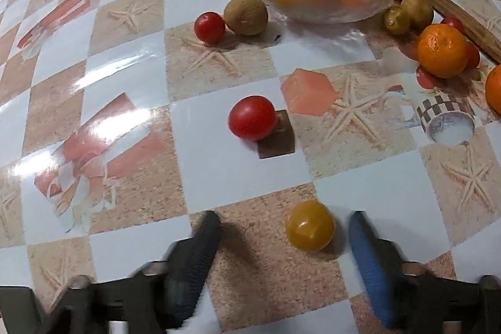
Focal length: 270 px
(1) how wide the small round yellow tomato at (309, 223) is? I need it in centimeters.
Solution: That'd be about 2.1 centimetres.
